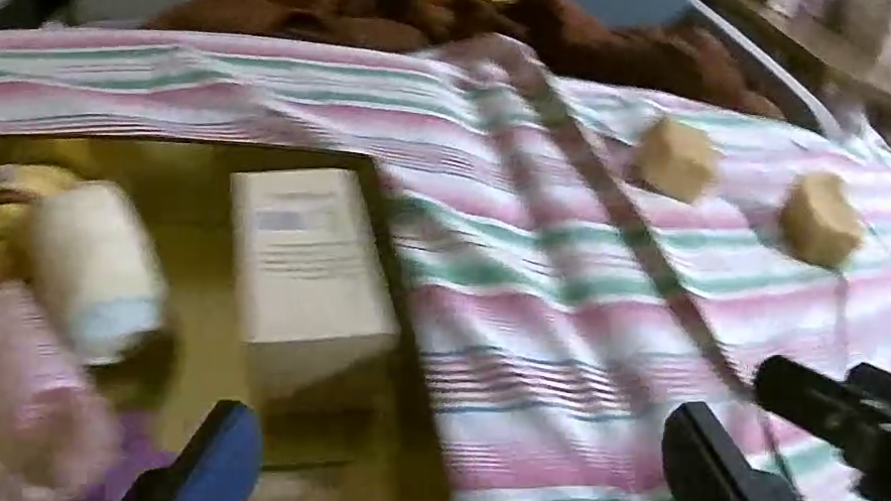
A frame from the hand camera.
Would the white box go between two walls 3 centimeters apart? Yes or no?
No.
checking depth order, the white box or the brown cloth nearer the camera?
The white box.
